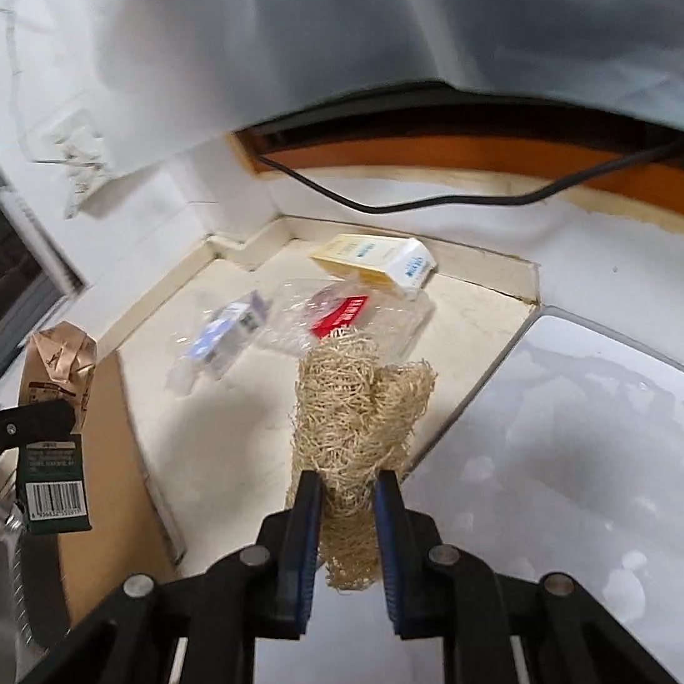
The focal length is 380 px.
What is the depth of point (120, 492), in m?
0.34
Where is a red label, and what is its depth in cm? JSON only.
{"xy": [350, 308], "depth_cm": 33.9}
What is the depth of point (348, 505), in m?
0.12
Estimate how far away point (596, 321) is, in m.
0.25
